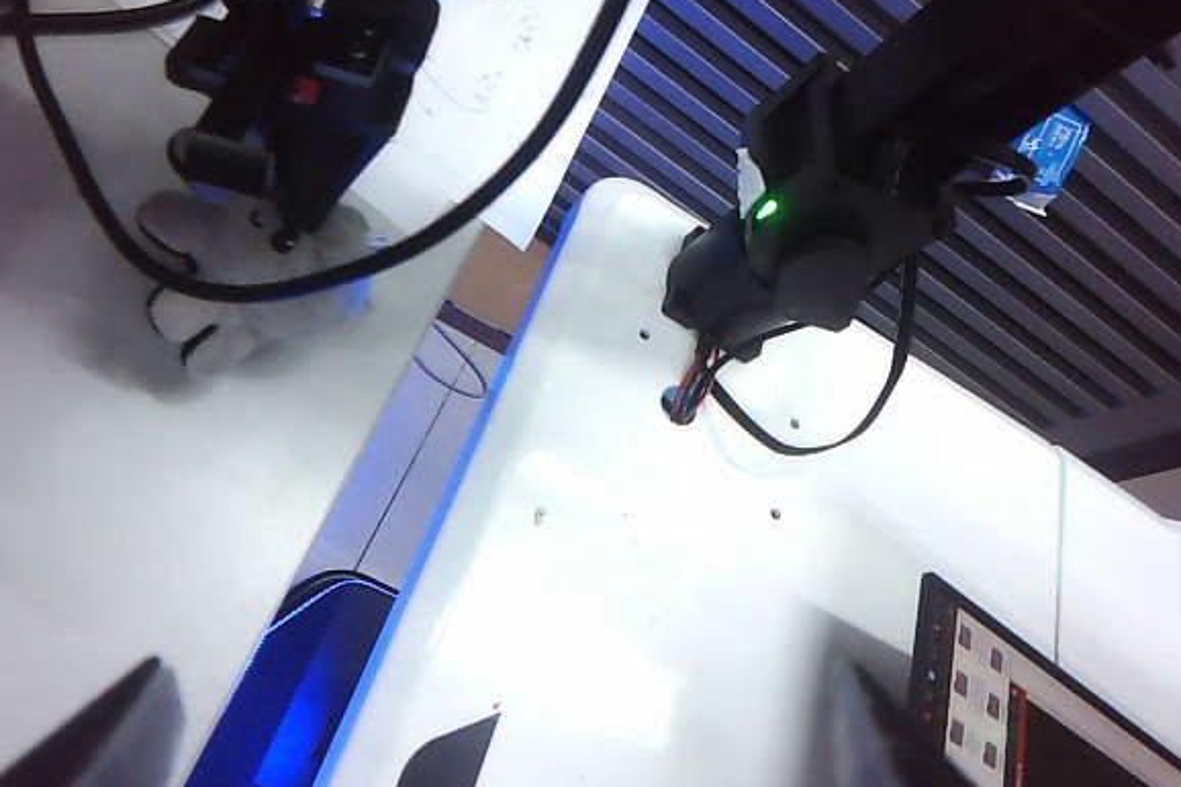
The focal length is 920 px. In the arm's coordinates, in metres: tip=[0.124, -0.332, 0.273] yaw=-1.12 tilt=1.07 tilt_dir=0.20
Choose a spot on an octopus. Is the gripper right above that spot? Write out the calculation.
Octopus: at (246, 313)
Going straight down, the gripper lands at: (215, 767)
Error right in the picture ≈ -0.024 m, after correcting for the viewing angle (in raw pixels, the point is right of the landing spot)
Error up in the picture ≈ 0.136 m
Picture right, in the arm's axes = (cos(yaw), sin(yaw)) = (cos(-1.12), sin(-1.12)) = (0.436, -0.900)
Picture up, in the arm's axes = (-sin(yaw), cos(yaw)) = (0.900, 0.436)
Move = error right × picture right + error up × picture up = -0.024 × (0.436, -0.900) + 0.136 × (0.900, 0.436) = (0.112, 0.081) m
Goal = tip + move = (0.124, -0.332) + (0.112, 0.081) = (0.236, -0.251) m
Distance to move = √(0.112² + 0.081²) = 0.138 m
Lined up (within 0.02 m)? 0.138 ≥ 0.02, so no
